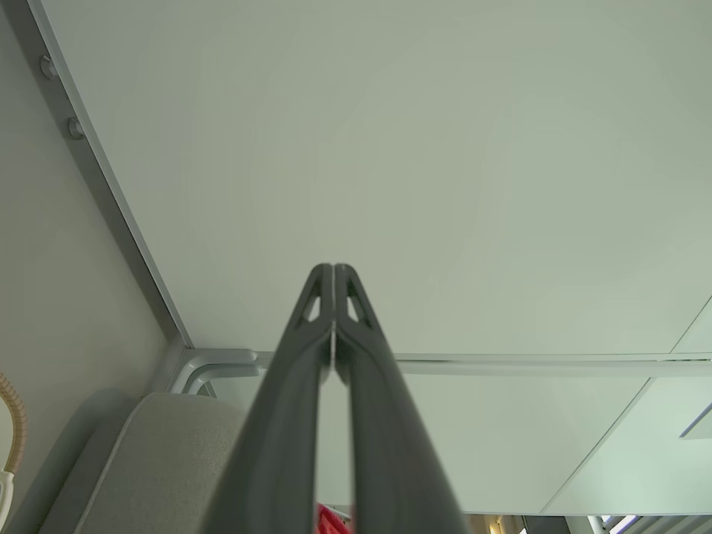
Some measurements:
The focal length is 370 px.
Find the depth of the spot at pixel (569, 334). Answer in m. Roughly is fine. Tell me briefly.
Its depth is about 0.83 m.

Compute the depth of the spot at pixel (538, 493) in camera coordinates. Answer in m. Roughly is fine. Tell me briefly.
Its depth is about 1.36 m.

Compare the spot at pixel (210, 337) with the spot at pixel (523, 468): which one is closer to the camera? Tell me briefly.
The spot at pixel (210, 337) is closer to the camera.

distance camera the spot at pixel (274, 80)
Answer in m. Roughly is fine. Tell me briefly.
Somewhere near 0.50 m.

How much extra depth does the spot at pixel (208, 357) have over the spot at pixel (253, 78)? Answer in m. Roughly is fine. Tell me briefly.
Close to 0.41 m.

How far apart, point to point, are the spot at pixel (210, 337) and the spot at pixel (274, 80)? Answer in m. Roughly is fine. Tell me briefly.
The distance is about 0.63 m.

